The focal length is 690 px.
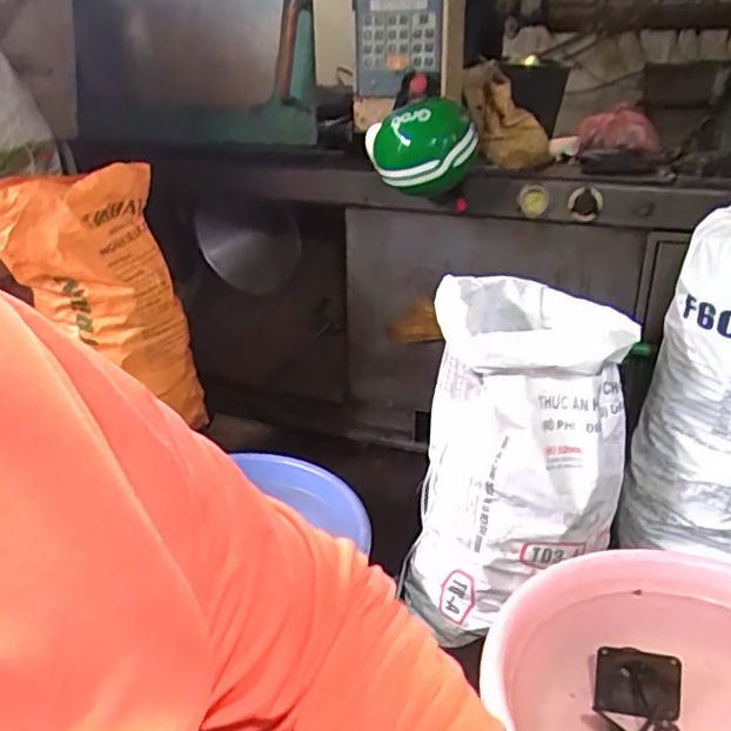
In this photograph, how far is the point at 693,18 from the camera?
7.360ft

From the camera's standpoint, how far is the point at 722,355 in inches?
50.17

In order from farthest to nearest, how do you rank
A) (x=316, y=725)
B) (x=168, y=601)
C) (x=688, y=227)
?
(x=688, y=227) > (x=316, y=725) > (x=168, y=601)

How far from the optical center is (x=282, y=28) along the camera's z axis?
75.74 inches

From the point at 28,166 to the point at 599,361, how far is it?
1548mm

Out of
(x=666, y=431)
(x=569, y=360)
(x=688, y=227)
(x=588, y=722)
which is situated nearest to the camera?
(x=588, y=722)

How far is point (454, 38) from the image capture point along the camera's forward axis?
1947 millimetres

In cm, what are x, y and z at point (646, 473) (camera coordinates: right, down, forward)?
(59.5, 22.7, 144.8)

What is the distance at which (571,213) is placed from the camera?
172.5 centimetres

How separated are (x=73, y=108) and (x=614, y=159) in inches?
65.46

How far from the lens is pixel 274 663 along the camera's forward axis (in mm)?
292

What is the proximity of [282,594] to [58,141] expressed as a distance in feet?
7.299

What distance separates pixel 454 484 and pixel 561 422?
10.21 inches

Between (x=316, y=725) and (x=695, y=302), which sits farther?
(x=695, y=302)

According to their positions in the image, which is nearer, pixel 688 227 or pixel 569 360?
pixel 569 360

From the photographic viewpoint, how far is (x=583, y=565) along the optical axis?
865 mm

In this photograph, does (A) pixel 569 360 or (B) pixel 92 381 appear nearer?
(B) pixel 92 381

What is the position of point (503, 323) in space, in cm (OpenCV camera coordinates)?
(28.9, -8.7, 143.3)

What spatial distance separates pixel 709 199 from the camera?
1548 millimetres

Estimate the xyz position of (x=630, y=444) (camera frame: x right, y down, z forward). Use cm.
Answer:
(59.5, 17.8, 153.6)

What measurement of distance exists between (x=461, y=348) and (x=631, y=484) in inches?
21.78

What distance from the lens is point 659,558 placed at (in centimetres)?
86.5

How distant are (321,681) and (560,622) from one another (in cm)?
58.7
